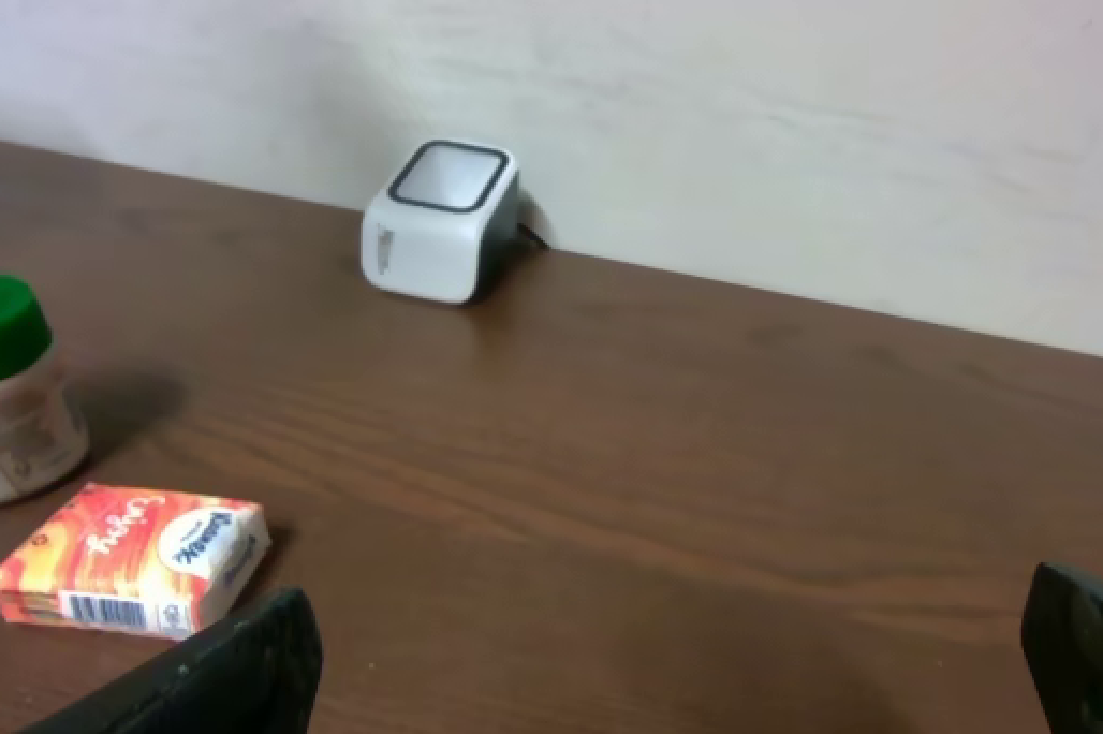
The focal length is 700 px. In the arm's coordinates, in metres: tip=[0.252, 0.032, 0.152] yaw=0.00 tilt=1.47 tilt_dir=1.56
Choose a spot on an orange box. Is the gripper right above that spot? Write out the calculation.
Orange box: at (127, 561)
Spot straight below the gripper: below the image
Offset right in the image ~ -0.177 m
Offset up in the image ~ 0.117 m
Image right, in the arm's axes = (cos(yaw), sin(yaw)) = (cos(0.00), sin(0.00)) = (1.000, 0.000)
Image up, in the arm's axes = (-sin(yaw), cos(yaw)) = (0.000, 1.000)
Move = offset right * image right + offset up * image up = -0.177 * (1.000, 0.000) + 0.117 * (0.000, 1.000) = (-0.177, 0.117) m
Target = tip + move = (0.252, 0.032) + (-0.177, 0.117) = (0.075, 0.149) m
Length of the move = sqrt((-0.177)**2 + 0.117**2) = 0.212 m
Lined up (within 0.02 m)? 0.212 >= 0.02, so no
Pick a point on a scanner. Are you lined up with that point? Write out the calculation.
Scanner: at (438, 222)
Spot straight below the gripper: below the image
Offset right in the image ~ -0.140 m
Offset up in the image ~ 0.390 m
Image right, in the arm's axes = (cos(yaw), sin(yaw)) = (cos(0.00), sin(0.00)) = (1.000, 0.000)
Image up, in the arm's axes = (-sin(yaw), cos(yaw)) = (0.000, 1.000)
Move = offset right * image right + offset up * image up = -0.140 * (1.000, 0.000) + 0.390 * (0.000, 1.000) = (-0.140, 0.390) m
Target = tip + move = (0.252, 0.032) + (-0.140, 0.390) = (0.112, 0.422) m
Length of the move = sqrt((-0.140)**2 + 0.390**2) = 0.414 m
Lined up (within 0.02 m)? 0.414 >= 0.02, so no
